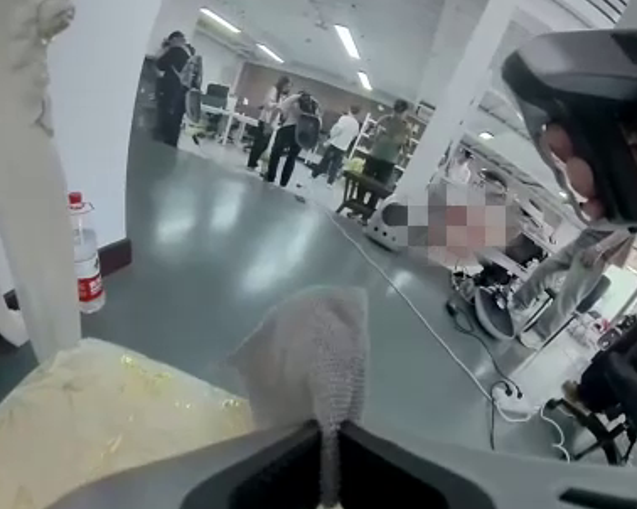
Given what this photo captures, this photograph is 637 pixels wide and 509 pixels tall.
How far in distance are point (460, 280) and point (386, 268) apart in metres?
0.756

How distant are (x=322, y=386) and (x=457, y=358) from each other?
1178mm

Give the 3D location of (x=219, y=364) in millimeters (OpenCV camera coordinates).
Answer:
(-253, 273, 580)

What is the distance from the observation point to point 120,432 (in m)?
0.084

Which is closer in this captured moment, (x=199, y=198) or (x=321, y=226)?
(x=199, y=198)

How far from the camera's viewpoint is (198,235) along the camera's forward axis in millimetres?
1113

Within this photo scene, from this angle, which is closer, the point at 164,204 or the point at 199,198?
the point at 164,204

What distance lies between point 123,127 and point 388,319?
1.165 metres

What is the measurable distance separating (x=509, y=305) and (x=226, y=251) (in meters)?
1.846

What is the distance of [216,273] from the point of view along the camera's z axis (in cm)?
91.2

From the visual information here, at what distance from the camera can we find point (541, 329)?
1456 mm

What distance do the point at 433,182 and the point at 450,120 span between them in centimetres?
50.9

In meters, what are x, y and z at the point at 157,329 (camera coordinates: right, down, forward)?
(-0.431, 0.187, 0.594)

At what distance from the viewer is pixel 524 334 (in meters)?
1.478

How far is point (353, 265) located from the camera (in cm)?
145.7

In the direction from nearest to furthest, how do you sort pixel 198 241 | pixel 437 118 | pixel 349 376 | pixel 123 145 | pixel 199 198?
pixel 349 376 < pixel 123 145 < pixel 198 241 < pixel 199 198 < pixel 437 118

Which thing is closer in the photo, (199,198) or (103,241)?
(103,241)

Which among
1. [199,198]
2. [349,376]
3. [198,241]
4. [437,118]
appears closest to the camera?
[349,376]

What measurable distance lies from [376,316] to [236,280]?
613mm

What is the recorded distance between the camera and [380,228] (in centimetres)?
186.9

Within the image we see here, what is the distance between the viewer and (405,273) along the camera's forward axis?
1651mm

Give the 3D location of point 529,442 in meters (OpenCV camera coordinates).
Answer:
(0.860, 0.721, 0.661)

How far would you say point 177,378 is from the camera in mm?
125
